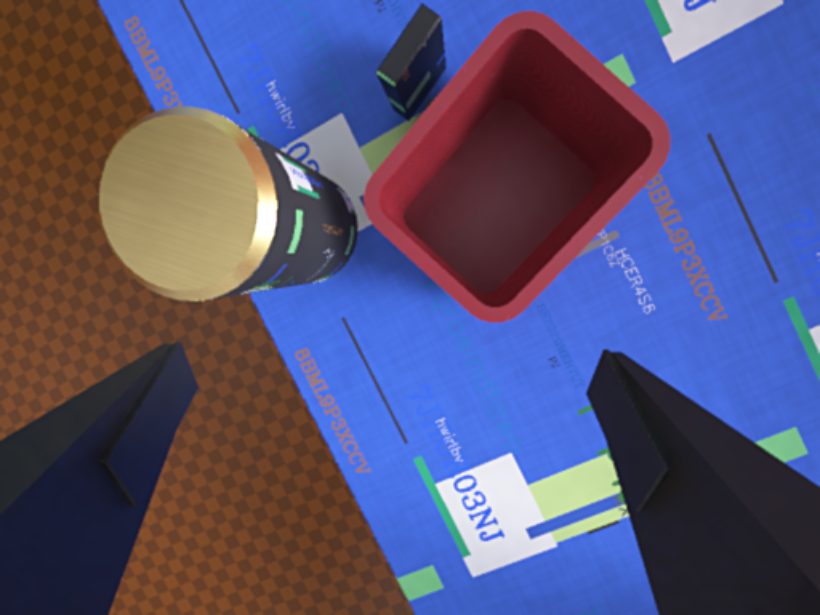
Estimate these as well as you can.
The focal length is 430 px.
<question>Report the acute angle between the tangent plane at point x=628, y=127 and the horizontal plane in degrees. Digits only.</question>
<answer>90</answer>
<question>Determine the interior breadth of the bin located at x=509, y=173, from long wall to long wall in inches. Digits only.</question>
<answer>2.8</answer>
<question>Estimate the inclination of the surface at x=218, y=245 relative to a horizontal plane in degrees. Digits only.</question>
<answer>0</answer>
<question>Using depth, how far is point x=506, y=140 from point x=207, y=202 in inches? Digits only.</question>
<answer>6.5</answer>
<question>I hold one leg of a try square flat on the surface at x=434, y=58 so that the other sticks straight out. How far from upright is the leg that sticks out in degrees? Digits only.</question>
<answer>90</answer>
